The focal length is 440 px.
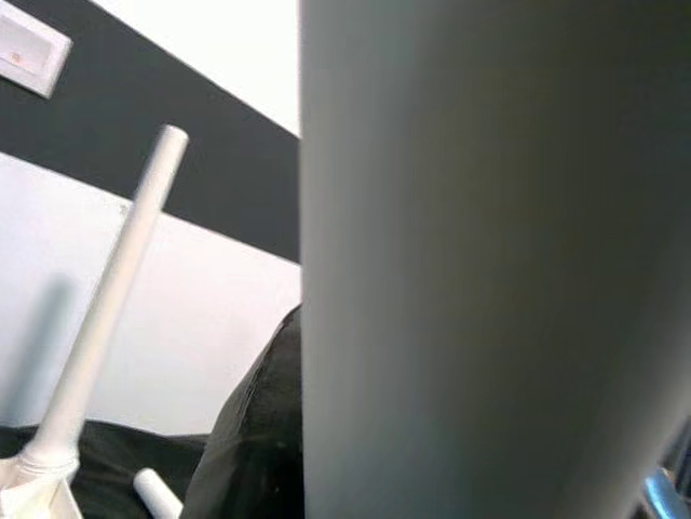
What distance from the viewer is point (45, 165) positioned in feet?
1.75

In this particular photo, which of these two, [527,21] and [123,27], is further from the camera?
[123,27]

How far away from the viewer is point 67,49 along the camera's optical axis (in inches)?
20.99

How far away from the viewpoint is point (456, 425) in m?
0.06

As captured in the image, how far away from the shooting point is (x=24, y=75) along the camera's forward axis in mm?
512

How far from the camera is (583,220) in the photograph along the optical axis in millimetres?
55

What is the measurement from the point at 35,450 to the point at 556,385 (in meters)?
0.53

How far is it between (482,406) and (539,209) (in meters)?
0.03

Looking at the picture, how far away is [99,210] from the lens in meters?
0.60

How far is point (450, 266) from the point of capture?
60mm

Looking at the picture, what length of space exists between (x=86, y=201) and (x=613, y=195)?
26.00 inches

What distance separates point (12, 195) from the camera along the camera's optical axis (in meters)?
0.52

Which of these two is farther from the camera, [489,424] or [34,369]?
[34,369]

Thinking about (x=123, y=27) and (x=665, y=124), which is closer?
(x=665, y=124)

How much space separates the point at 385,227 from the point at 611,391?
0.04m

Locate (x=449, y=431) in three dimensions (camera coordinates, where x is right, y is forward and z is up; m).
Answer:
(0.014, 0.061, -0.024)

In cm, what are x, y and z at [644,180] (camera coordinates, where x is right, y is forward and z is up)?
(3.3, 5.0, 0.9)

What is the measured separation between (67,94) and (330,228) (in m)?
0.62

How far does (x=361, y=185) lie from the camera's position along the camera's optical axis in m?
0.06

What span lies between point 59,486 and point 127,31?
0.55 metres

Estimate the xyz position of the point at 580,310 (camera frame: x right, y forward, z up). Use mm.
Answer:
(31, 58, -7)
